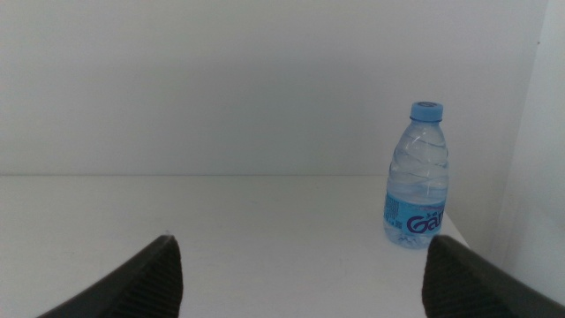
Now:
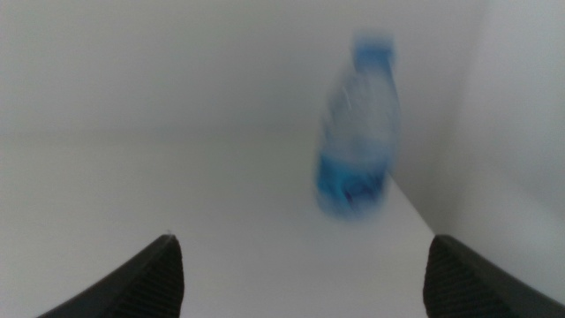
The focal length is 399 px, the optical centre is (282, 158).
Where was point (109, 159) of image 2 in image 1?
[233, 202]
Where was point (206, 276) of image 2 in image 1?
[308, 284]
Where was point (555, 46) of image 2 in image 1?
out of view
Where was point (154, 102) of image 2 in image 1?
[265, 162]
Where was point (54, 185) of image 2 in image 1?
[198, 217]
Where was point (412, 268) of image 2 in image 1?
hidden
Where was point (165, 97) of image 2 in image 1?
[274, 158]
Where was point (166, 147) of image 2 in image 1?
[274, 196]
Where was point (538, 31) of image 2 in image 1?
out of view
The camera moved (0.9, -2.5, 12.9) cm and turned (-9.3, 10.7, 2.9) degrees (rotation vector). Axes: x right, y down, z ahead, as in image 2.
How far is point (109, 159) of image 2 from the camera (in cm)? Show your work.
In image 1: (233, 202)
Lens distortion: small
With the camera's turn undone = (233, 202) rotated by (9.3, -10.7, -2.9) degrees = (156, 142)
Disparity in x = 156 - 109 = 47 px
Pixels from centre = 156 - 282 = -126 px
Depth = (focal length · move right - pixels from centre · move ahead) / disparity = (399 · 0.9 - (-126) · 12.9) / 47 = (359.1 - (-1625.4)) / 47 = 1984.5 / 47 = 42.2 cm
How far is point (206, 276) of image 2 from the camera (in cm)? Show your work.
In image 1: (308, 284)
Lens distortion: small
With the camera's turn undone = (308, 284) rotated by (9.3, -10.7, -2.9) degrees = (238, 216)
Disparity in y = 216 - 276 = -60 px
Pixels from centre = 216 - 158 = 58 px
Depth = (focal length · move down - pixels from centre · move ahead) / disparity = (399 · (-2.5) - 58 · 12.9) / (-60) = (-997.5 - 748.2) / (-60) = -1745.7 / (-60) = 29.1 cm
